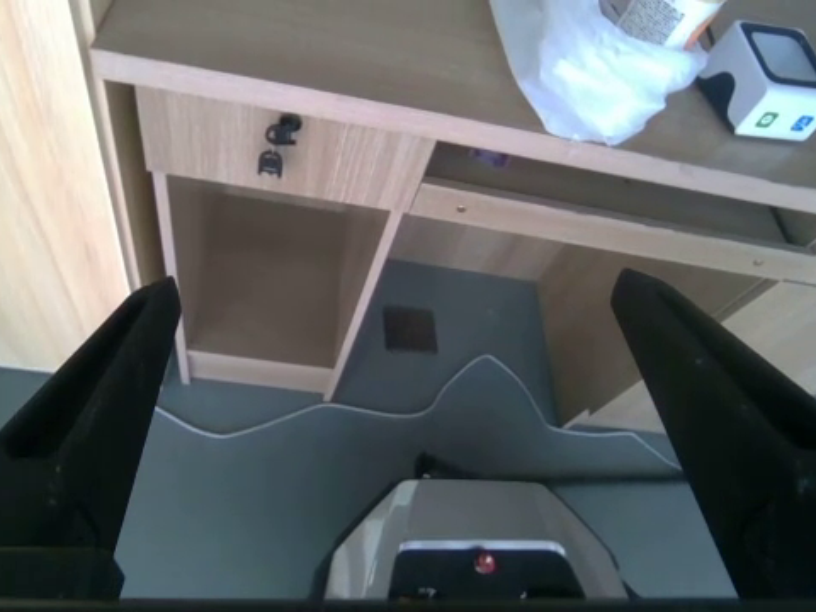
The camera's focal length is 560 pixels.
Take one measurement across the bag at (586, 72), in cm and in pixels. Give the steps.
Physical size ≈ 17.8 cm
Edges: (498, 31), (663, 108)
Apparent size = √((663 - 498)² + (108 - 31)²) = 182 px
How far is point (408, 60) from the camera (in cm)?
55.5
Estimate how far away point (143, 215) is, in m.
0.71
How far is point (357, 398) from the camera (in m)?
1.12
